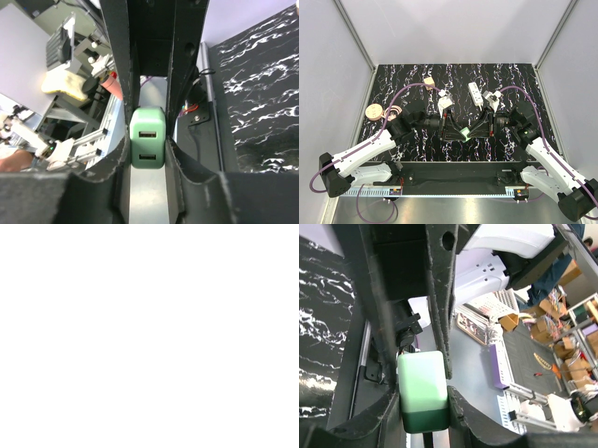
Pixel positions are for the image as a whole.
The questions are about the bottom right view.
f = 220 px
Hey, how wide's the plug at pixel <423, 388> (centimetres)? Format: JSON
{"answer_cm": 2.6}

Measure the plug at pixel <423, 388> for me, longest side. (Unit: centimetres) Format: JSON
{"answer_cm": 4.5}

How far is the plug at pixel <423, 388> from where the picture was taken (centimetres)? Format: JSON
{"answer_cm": 12.1}

